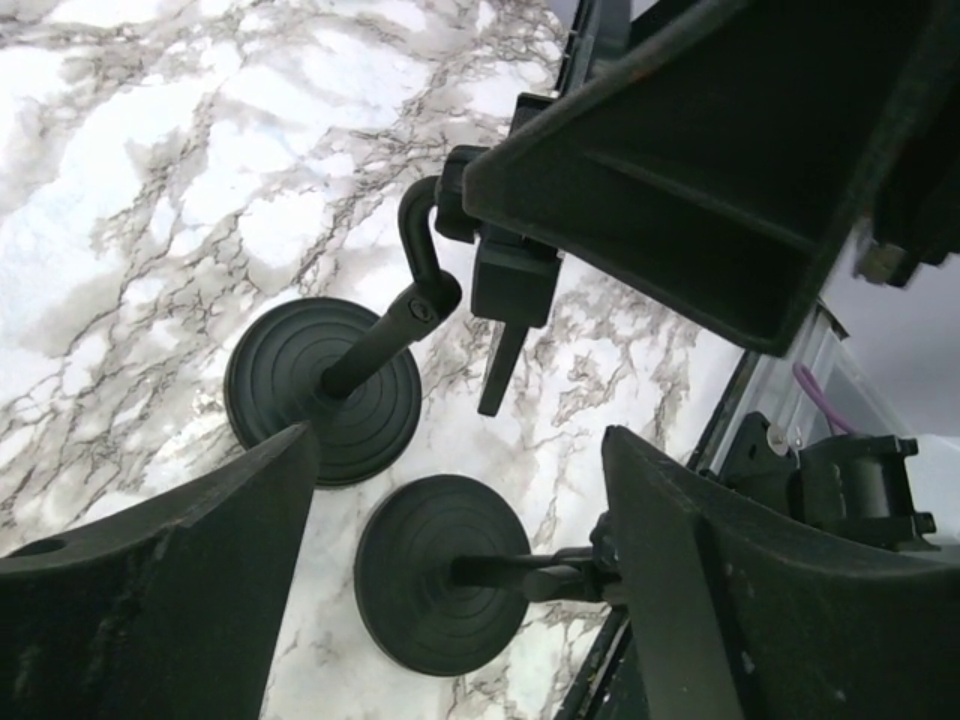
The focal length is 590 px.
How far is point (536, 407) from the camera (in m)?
0.421
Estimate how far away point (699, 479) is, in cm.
10.6
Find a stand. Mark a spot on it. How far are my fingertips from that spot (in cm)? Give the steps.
Where the fingertips would meet: at (458, 441), depth ≈ 14.9 cm
Stand: at (447, 576), depth ≈ 33.1 cm
Ahead = object depth - fingertip depth = 33.1 - 14.9 = 18.2 cm
Right of the fingertips ≈ -1.4 cm
Down from the fingertips ≈ 9.9 cm
Straight-line distance = √(ahead² + right² + down²) = √(18.2² + (-1.4)² + 9.9²) = 20.8 cm
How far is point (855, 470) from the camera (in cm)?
38.3
